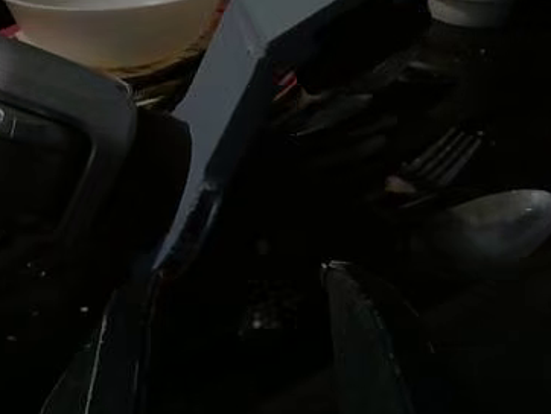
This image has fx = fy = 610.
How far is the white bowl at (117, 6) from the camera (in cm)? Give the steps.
Physical size ~ 12.7 cm
Opposite edges: (9, 6), (216, 6)
Apparent size = 216 - 9 = 207 px
Depth = focal length * physical size / apparent size = 610 * 12.7 / 207 = 37.4 cm
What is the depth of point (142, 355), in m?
0.080
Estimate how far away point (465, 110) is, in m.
0.371
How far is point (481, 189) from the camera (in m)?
0.299
